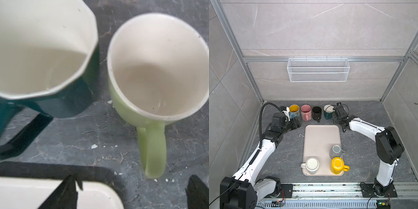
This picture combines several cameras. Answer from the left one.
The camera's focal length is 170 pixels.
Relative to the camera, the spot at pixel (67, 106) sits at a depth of 5.4 inches.
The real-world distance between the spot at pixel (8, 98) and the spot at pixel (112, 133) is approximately 5.0 inches.
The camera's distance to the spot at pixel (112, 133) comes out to 8.2 inches.
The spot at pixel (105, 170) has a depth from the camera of 7.8 inches.
